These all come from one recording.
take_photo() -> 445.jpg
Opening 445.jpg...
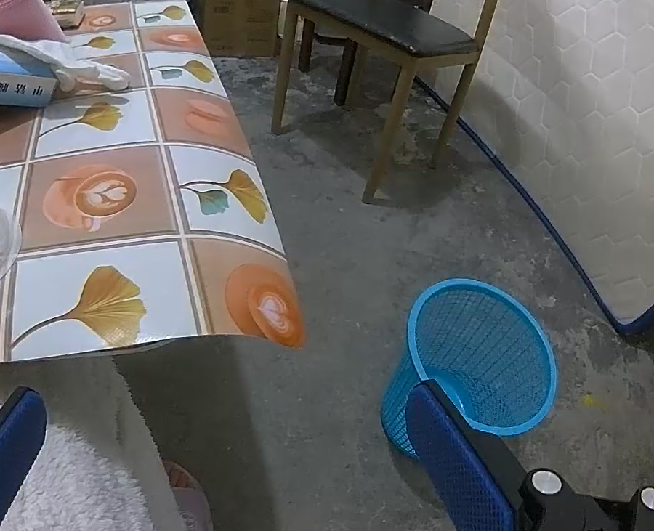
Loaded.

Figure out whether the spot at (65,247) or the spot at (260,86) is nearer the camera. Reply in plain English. Of the spot at (260,86) and the spot at (65,247), the lower depth value goes to the spot at (65,247).
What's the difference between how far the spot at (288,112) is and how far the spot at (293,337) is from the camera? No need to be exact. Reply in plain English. Seen from the camera, the spot at (288,112) lies further off than the spot at (293,337) by about 1089 millimeters.
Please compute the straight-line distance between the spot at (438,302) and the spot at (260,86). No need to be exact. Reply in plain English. Taking depth into account, the spot at (438,302) and the spot at (260,86) are 1074 millimeters apart.
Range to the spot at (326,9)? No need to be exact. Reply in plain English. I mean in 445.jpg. The spot at (326,9) sits 898 millimeters from the camera.
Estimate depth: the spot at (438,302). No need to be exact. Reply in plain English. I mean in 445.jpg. The distance between the lens and the spot at (438,302) is 677 millimeters.
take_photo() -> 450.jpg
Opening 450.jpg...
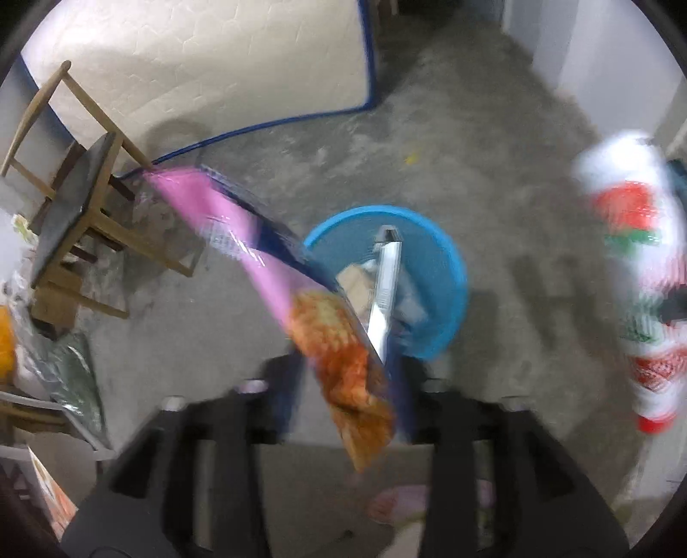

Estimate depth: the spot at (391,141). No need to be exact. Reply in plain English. The estimated depth of the spot at (391,141) from the camera is 720 millimeters.
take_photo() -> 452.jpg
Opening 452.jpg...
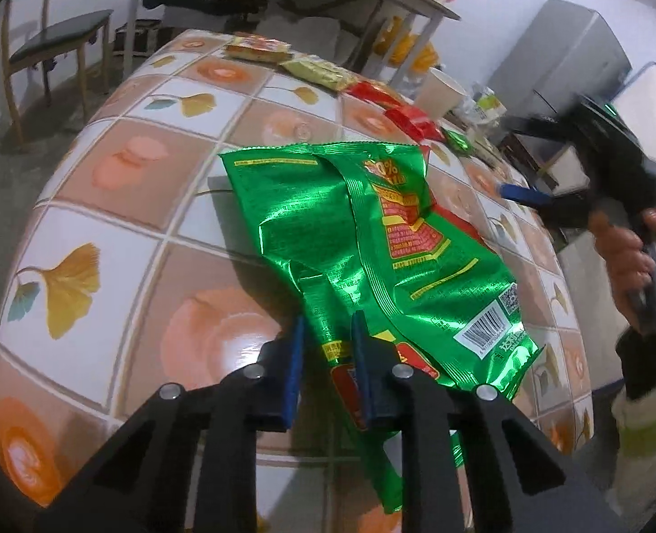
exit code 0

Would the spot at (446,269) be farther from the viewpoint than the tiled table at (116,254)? yes
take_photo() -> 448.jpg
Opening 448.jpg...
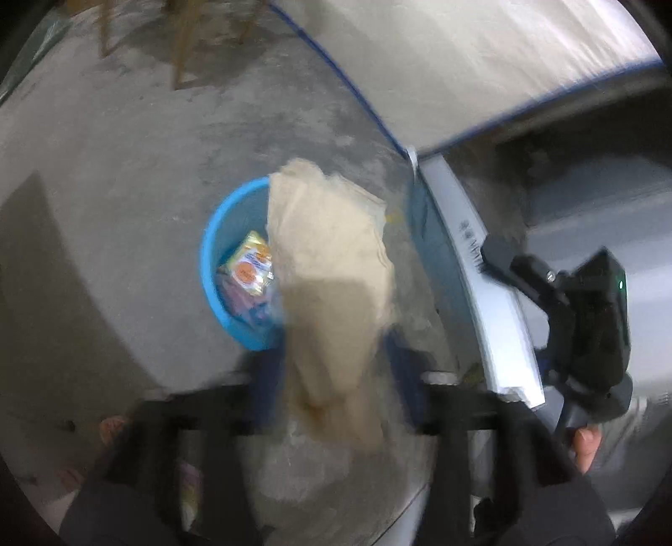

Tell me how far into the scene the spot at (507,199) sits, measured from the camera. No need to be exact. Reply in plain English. The estimated depth of the spot at (507,199) from the camera is 1586 millimeters.
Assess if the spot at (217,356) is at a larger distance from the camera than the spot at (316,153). no
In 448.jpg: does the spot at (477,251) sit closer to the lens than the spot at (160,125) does yes
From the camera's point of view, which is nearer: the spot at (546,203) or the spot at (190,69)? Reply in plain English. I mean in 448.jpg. For the spot at (546,203) versus the spot at (190,69), closer to the camera is the spot at (190,69).
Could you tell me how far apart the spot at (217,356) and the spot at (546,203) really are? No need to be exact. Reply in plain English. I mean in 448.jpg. The spot at (546,203) lies at a distance from the spot at (217,356) of about 2828 millimeters.
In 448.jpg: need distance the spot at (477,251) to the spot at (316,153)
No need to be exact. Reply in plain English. The estimated distance from the spot at (316,153) to the spot at (477,251) is 627 millimeters.
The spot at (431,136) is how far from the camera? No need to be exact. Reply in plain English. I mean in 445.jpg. The camera sees the spot at (431,136) at a depth of 1438 millimeters.
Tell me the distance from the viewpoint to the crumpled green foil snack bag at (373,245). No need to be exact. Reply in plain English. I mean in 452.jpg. From the lens, the crumpled green foil snack bag at (373,245) is about 151 millimeters away.
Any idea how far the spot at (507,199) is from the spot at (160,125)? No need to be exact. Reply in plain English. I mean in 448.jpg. From the spot at (507,199) to the spot at (160,125) it is 2067 millimeters.
